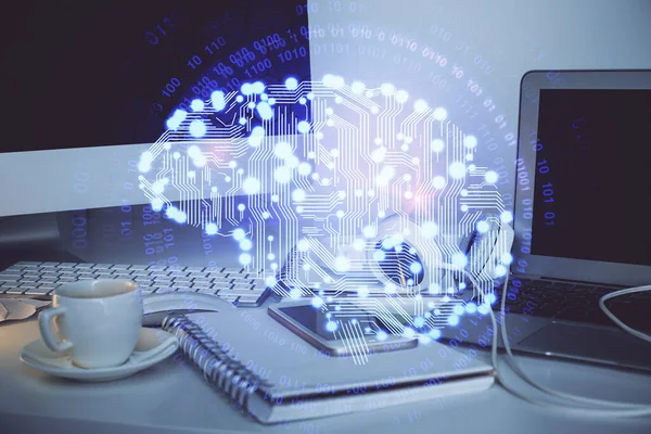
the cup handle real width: 27mm
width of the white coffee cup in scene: 79mm
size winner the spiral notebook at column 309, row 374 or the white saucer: the spiral notebook
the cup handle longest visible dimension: 39mm
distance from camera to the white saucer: 975mm
